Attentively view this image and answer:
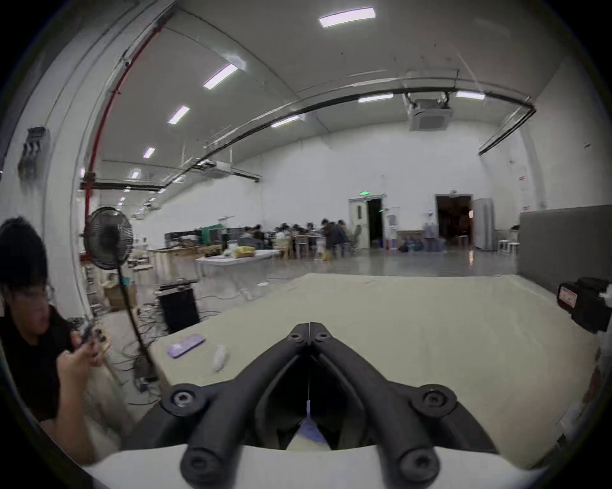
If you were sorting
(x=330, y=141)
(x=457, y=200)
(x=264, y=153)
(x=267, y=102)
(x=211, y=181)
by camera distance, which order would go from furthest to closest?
1. (x=211, y=181)
2. (x=264, y=153)
3. (x=330, y=141)
4. (x=457, y=200)
5. (x=267, y=102)

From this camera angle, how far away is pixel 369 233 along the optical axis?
7084 millimetres

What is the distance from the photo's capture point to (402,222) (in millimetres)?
6330

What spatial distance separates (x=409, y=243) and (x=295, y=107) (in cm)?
595.0

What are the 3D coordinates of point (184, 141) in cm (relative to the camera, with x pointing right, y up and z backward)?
(-519.0, 443.0, -577.3)

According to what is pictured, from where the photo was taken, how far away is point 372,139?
6.365 m

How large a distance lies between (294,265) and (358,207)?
149.81 inches

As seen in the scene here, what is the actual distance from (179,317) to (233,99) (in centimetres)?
610.2

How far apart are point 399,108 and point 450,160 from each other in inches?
110.18

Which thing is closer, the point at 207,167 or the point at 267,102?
the point at 267,102

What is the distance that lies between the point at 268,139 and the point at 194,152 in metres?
3.615

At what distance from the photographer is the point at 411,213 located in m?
6.137

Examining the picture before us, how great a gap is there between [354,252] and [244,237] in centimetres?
404.8

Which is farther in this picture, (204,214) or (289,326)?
(204,214)

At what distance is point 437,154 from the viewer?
5322 millimetres

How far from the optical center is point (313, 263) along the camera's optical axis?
5061 mm

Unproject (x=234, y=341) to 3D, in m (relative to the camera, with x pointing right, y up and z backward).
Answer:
(-0.292, -0.390, -0.634)

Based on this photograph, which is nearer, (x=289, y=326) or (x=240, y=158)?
(x=289, y=326)

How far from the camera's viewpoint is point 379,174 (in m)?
6.497

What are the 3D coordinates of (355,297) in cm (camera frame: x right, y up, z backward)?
(29.6, -31.6, -103.8)

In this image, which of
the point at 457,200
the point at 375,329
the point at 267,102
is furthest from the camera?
the point at 457,200

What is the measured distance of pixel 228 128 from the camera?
5731mm

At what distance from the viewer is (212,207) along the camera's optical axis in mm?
10728
